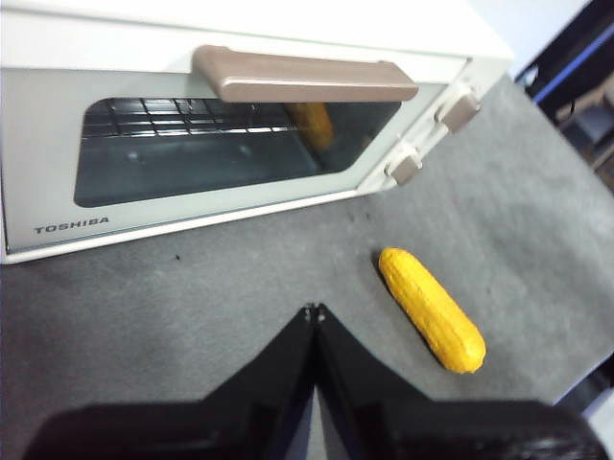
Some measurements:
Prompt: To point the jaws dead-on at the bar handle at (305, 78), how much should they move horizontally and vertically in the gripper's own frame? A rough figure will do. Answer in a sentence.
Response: To center the bar handle at (305, 78) on the tool axis, the gripper moves 1 centimetre to the left and 7 centimetres up.

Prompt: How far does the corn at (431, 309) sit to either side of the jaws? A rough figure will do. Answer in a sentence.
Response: Taken left-right from the claw, the corn at (431, 309) is located 11 centimetres to the right.

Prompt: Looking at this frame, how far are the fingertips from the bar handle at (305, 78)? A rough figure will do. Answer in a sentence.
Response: Measured from the fingertips, the bar handle at (305, 78) is 14 centimetres away.

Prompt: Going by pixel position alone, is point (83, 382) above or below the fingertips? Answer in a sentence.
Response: In the frame, point (83, 382) is below the fingertips.

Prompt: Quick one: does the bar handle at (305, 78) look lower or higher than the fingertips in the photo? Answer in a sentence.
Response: The bar handle at (305, 78) is higher in the photo.

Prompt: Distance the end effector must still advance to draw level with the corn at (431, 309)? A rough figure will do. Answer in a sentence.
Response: Looking down the gripper's axis, the fingertips are behind the corn at (431, 309) by 25 centimetres.

